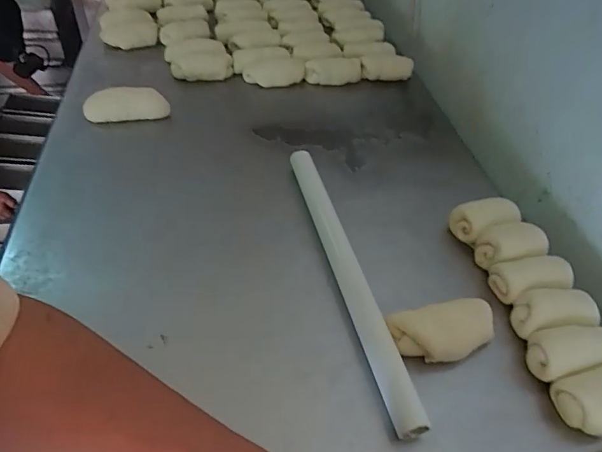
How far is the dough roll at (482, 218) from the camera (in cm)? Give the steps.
Endpoints: (452, 233), (514, 203)
Physical span ≈ 9.5 cm
Span in the image = sqrt((514 - 452)^2 + (233 - 203)^2) = 69 px
Focal length ≈ 430 px
Distance from the camera = focal length * physical span / span in the image = 430 * 9.5 / 69 = 59.2 cm
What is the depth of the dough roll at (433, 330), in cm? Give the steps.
Endpoints: (393, 339), (493, 319)
Physical span ≈ 11.2 cm
Span in the image = sqrt((493 - 393)^2 + (339 - 319)^2) = 102 px
Distance from the camera = focal length * physical span / span in the image = 430 * 11.2 / 102 = 47.2 cm
